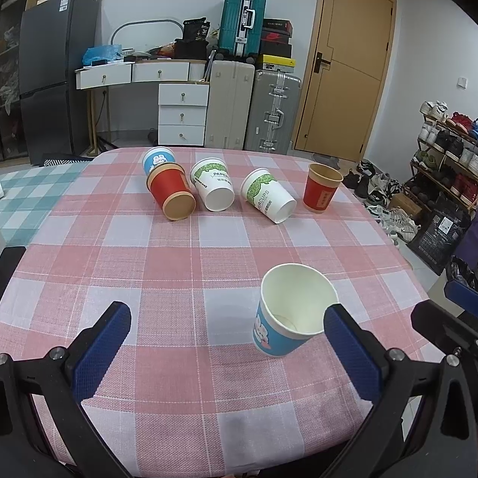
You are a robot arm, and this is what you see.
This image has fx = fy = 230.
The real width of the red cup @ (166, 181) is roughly 5.9cm.
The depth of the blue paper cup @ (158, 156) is 42.3cm.
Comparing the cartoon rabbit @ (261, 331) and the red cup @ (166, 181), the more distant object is the red cup.
